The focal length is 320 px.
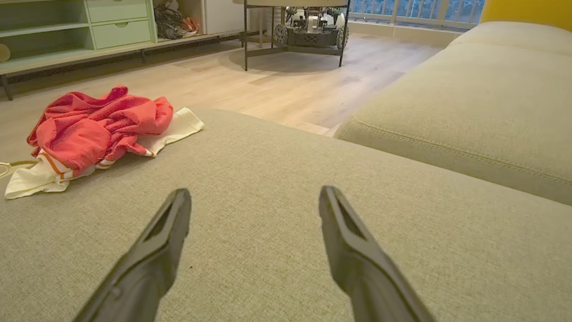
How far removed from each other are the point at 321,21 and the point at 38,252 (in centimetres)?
324.4

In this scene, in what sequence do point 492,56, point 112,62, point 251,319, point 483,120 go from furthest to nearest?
1. point 112,62
2. point 492,56
3. point 483,120
4. point 251,319

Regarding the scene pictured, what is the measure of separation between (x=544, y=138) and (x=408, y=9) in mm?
3714

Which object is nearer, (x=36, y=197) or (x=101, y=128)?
(x=36, y=197)

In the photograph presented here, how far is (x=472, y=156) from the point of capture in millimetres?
562

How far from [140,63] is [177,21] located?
48.2cm

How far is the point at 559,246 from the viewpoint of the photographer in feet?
0.964

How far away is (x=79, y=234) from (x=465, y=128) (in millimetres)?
612

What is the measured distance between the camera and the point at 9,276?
23.7cm

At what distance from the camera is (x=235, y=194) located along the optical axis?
33.1cm

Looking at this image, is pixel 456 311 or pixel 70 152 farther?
pixel 70 152

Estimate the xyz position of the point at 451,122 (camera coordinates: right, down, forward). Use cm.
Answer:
(29.6, -6.8, 61.7)

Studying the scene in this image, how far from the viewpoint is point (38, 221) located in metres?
0.288

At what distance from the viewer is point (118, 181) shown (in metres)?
0.346

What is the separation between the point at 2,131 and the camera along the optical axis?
4.164 ft

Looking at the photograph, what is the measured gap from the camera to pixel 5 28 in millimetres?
1599

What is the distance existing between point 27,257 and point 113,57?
2517 millimetres

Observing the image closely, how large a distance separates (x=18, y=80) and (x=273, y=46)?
196.6cm

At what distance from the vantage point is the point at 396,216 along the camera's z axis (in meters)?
0.314

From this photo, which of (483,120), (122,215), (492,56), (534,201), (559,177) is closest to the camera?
(122,215)

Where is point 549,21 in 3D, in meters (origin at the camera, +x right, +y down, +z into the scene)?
(1.726, -0.915, 2.267)

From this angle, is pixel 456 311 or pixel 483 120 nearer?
pixel 456 311

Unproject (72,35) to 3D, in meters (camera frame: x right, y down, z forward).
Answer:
(-1.357, -0.805, 1.921)
